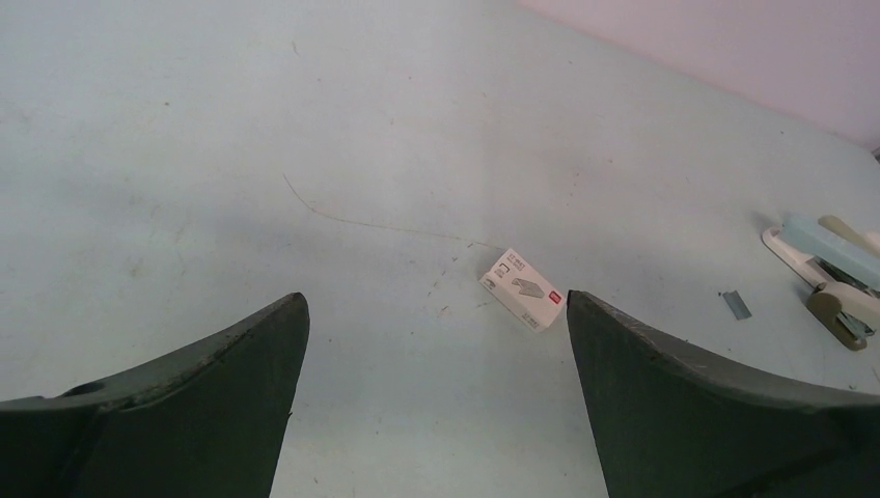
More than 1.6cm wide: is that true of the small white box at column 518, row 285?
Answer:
yes
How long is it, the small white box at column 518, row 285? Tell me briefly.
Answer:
5.4cm, roughly.
